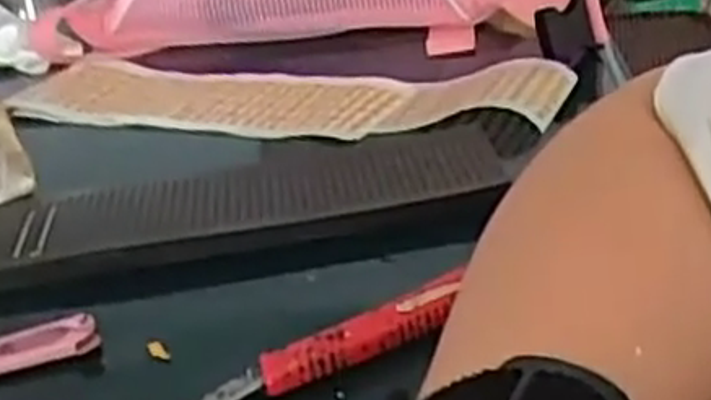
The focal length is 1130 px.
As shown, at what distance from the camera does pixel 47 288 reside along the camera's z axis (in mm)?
504

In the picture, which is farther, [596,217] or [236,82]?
[236,82]

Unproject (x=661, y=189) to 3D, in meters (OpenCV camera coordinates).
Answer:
(0.091, -0.003, 0.333)

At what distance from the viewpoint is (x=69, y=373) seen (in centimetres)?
43.9

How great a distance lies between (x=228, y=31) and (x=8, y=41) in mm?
156

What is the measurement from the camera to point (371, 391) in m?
0.393

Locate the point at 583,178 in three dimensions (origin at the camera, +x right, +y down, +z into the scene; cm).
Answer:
(7.0, -0.7, 34.6)

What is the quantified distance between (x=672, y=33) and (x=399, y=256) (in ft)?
4.735

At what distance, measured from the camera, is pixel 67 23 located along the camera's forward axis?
81.4 centimetres

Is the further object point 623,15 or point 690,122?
point 623,15

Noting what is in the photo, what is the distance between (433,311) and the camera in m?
0.415

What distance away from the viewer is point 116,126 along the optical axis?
687mm

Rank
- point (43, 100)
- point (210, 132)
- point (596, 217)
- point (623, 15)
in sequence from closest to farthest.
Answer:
point (596, 217)
point (210, 132)
point (43, 100)
point (623, 15)

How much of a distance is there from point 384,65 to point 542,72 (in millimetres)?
178

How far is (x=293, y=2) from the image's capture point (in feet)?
2.618

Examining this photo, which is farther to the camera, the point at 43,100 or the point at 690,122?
the point at 43,100

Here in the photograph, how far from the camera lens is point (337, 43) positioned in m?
0.798

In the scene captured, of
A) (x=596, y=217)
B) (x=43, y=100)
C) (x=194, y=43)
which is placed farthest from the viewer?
(x=194, y=43)

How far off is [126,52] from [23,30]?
72 mm

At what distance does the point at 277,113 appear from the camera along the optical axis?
651 millimetres

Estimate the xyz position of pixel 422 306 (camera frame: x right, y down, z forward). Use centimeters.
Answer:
(2.5, 3.9, 41.6)

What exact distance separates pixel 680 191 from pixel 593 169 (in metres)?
0.030

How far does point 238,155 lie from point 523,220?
1.047 feet
